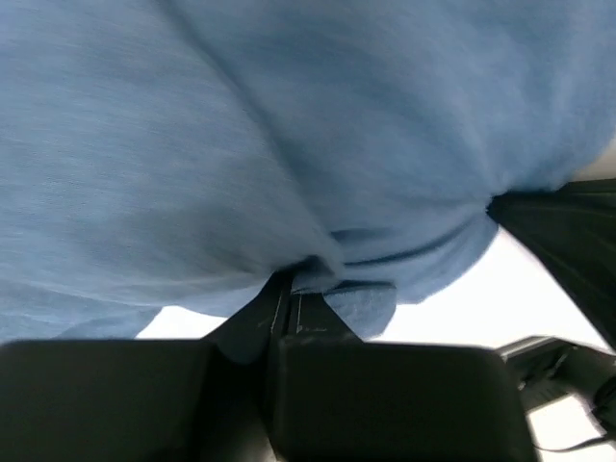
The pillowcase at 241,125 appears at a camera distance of 12 cm.
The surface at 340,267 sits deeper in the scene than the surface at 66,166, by 3 cm.
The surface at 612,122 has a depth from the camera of 14 cm.
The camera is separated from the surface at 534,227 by 16 cm.
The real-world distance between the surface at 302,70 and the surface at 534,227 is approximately 12 cm.
